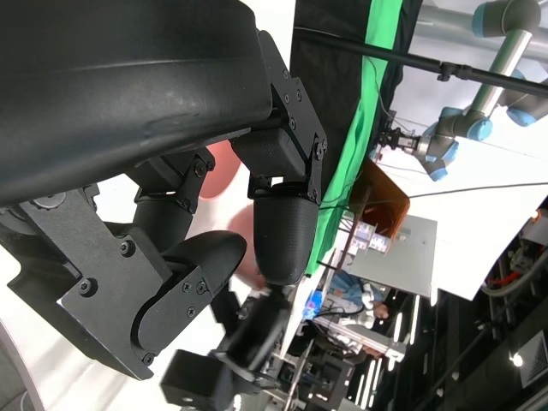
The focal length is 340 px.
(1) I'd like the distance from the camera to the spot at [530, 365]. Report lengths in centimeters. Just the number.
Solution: 311
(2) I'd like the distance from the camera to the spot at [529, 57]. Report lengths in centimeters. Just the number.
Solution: 141
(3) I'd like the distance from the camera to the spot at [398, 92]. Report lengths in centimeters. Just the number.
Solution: 179
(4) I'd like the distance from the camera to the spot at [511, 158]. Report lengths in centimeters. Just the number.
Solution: 184
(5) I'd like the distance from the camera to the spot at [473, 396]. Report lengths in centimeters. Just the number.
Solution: 355
